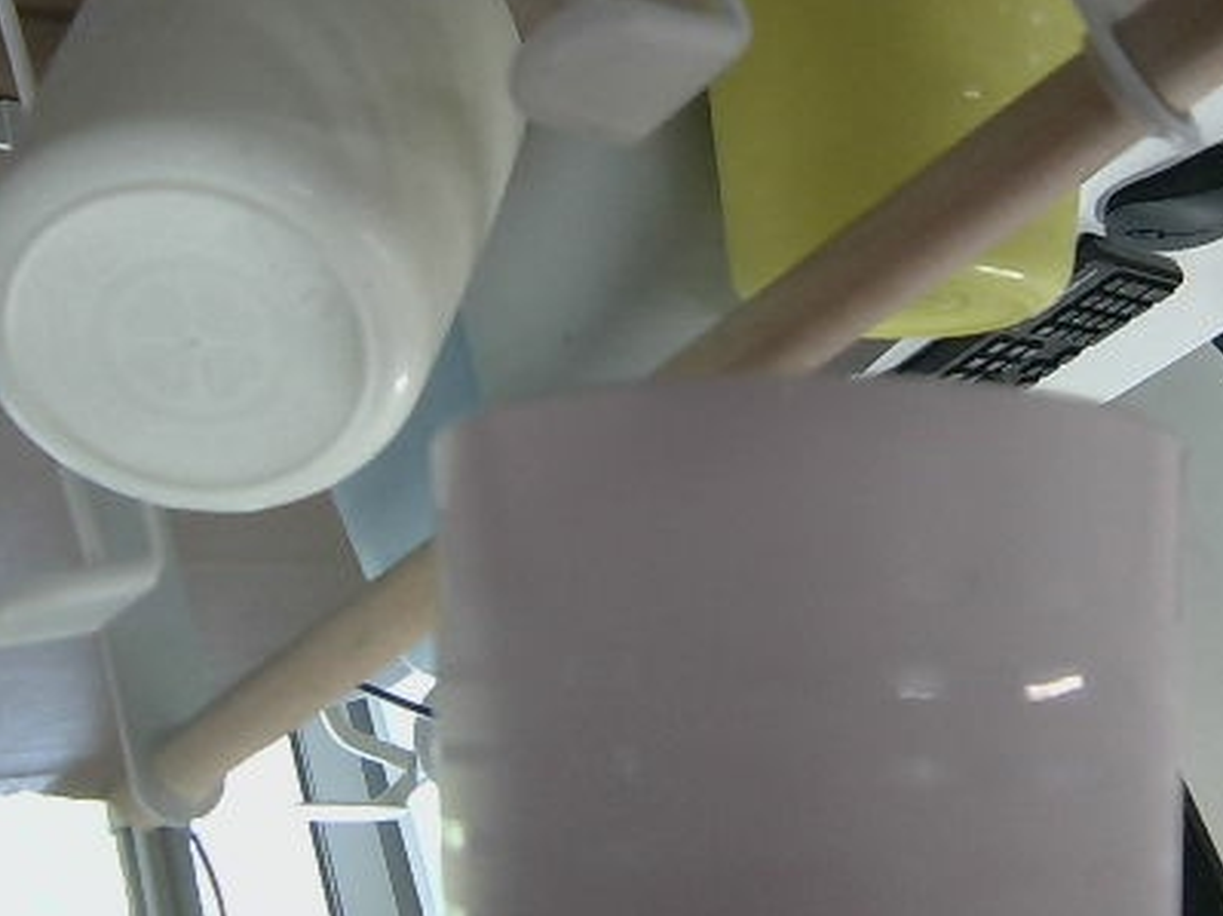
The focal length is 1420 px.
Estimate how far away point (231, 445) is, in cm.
18.2
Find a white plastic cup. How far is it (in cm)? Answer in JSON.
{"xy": [231, 234], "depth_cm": 16.1}
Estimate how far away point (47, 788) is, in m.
0.79
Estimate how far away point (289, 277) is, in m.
0.17
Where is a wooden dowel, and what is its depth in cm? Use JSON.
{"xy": [1196, 29], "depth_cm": 16.2}
